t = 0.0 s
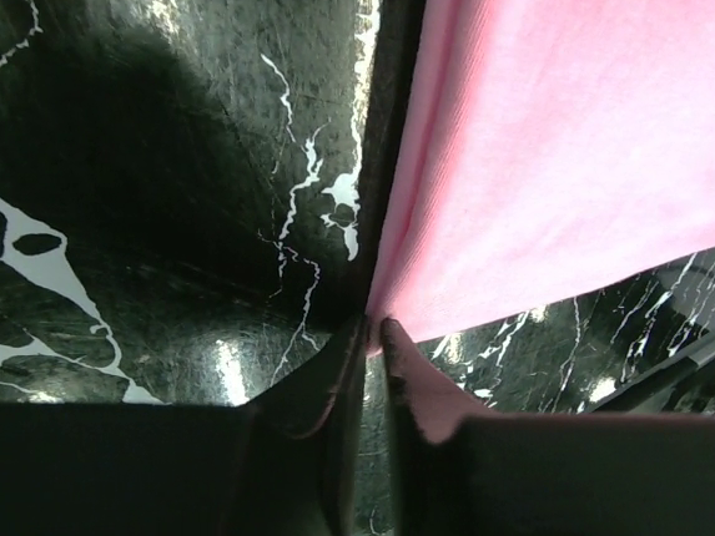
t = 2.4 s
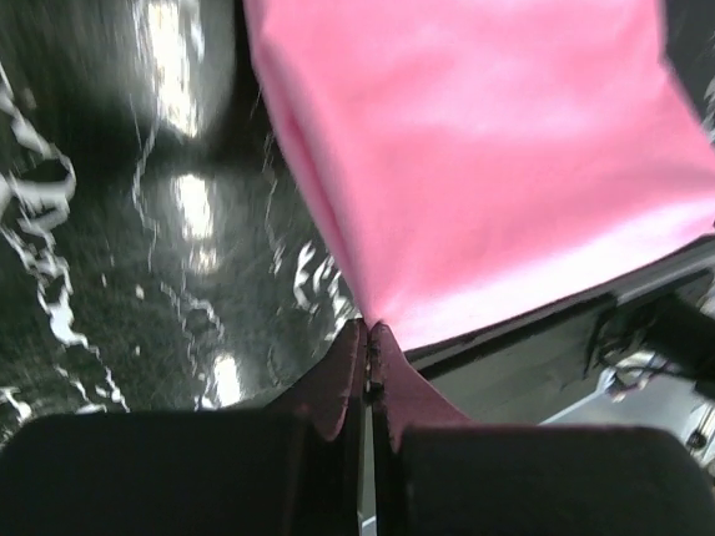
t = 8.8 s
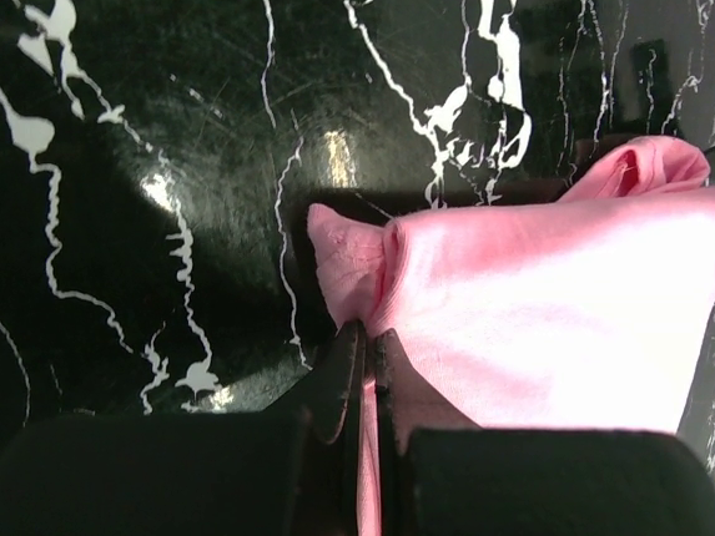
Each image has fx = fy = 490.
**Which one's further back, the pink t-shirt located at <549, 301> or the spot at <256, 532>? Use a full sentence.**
Comparing how far the pink t-shirt located at <549, 301> and the spot at <256, 532> are from the camera, the farther is the pink t-shirt located at <549, 301>.

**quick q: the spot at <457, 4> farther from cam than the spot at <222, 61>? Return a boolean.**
True

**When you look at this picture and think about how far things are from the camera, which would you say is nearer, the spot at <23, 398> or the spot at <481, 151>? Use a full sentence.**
Measured from the camera, the closer of the spot at <23, 398> and the spot at <481, 151> is the spot at <23, 398>.

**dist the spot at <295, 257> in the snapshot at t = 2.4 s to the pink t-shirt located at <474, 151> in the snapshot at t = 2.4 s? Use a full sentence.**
Going straight from the spot at <295, 257> in the snapshot at t = 2.4 s to the pink t-shirt located at <474, 151> in the snapshot at t = 2.4 s covers 10.0 cm.

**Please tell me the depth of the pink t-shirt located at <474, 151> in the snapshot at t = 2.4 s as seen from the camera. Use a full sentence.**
The camera depth at the pink t-shirt located at <474, 151> in the snapshot at t = 2.4 s is 22.4 cm.

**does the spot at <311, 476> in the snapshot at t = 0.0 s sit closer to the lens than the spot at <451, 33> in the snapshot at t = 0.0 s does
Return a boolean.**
True

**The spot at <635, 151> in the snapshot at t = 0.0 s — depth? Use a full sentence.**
Measured from the camera, the spot at <635, 151> in the snapshot at t = 0.0 s is 16.2 cm away.

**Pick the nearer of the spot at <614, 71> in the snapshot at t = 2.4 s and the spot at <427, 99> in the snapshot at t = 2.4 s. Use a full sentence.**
Between the spot at <614, 71> in the snapshot at t = 2.4 s and the spot at <427, 99> in the snapshot at t = 2.4 s, the one more in the foreground is the spot at <427, 99> in the snapshot at t = 2.4 s.

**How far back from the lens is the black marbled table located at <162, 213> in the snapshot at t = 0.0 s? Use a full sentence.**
Along the camera's viewing axis, the black marbled table located at <162, 213> in the snapshot at t = 0.0 s is 10.3 cm out.

